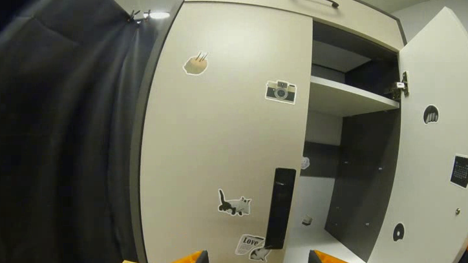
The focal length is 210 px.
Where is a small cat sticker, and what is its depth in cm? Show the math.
Pixel: (231, 206)
Edge pixels: (219, 200), (249, 209)
Apparent size = sqrt((249 - 219)^2 + (209 - 200)^2) = 31 px
Actual size: about 5.0 cm
Distance = focal length * actual size / apparent size = 210 * 5.0 / 31 = 33.9 cm
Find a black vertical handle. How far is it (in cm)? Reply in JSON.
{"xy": [286, 174], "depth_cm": 27.5}
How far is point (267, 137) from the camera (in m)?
0.302
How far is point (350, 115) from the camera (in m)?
0.553
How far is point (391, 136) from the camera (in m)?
0.391
